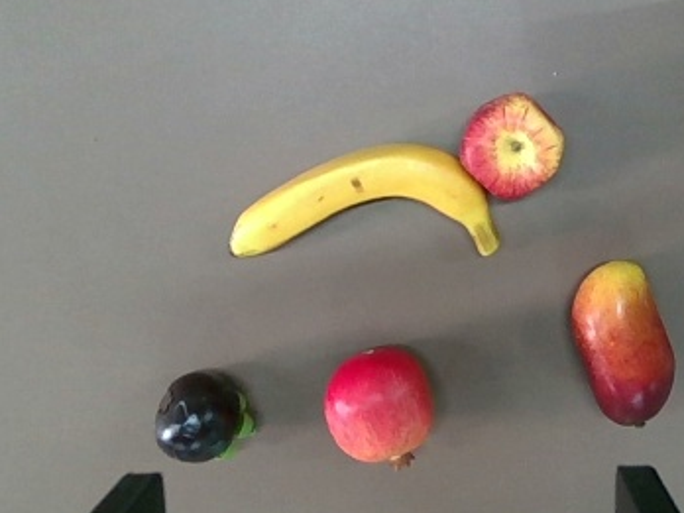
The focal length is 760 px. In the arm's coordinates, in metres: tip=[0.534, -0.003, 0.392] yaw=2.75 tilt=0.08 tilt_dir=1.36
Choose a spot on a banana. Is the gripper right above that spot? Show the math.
Banana: at (392, 170)
Spot straight below the gripper: (421, 198)
Offset right in the image ≈ -0.020 m
Offset up in the image ≈ 0.021 m
Image right, in the arm's axes = (cos(yaw), sin(yaw)) = (cos(2.75), sin(2.75)) = (-0.924, 0.382)
Image up, in the arm's axes = (-sin(yaw), cos(yaw)) = (-0.382, -0.924)
Move = offset right × image right + offset up × image up = -0.020 × (-0.924, 0.382) + 0.021 × (-0.382, -0.924) = (0.010, -0.027) m
Goal = tip + move = (0.534, -0.003) + (0.010, -0.027) = (0.544, -0.030) m
Length of the move = √(0.010² + (-0.027)²) = 0.029 m
Lined up (within 0.02 m)? 0.029 ≥ 0.02, so no
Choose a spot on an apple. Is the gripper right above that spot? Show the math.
Apple: at (513, 144)
Spot straight below the gripper: (421, 198)
Offset right in the image ≈ 0.061 m
Offset up in the image ≈ 0.038 m
Image right, in the arm's axes = (cos(yaw), sin(yaw)) = (cos(2.75), sin(2.75)) = (-0.924, 0.382)
Image up, in the arm's axes = (-sin(yaw), cos(yaw)) = (-0.382, -0.924)
Move = offset right × image right + offset up × image up = 0.061 × (-0.924, 0.382) + 0.038 × (-0.382, -0.924) = (-0.071, -0.012) m
Goal = tip + move = (0.534, -0.003) + (-0.071, -0.012) = (0.463, -0.015) m
Length of the move = √((-0.071)² + (-0.012)²) = 0.072 m
Lined up (within 0.02 m)? 0.072 ≥ 0.02, so no
